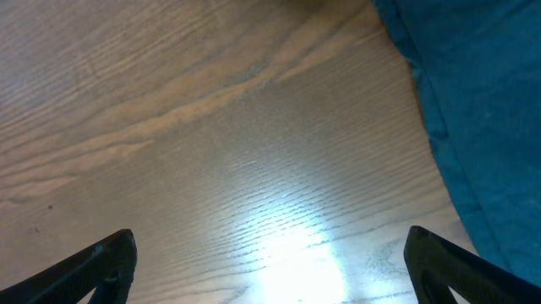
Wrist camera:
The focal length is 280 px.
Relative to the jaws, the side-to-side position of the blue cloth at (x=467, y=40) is 15.5 cm to the right.
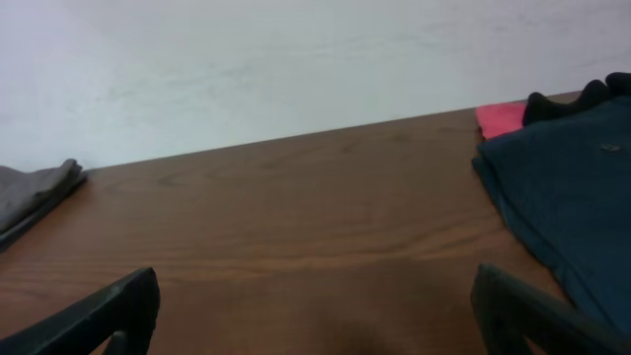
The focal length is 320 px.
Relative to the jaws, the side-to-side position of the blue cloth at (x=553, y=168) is 24.4 cm to the right.
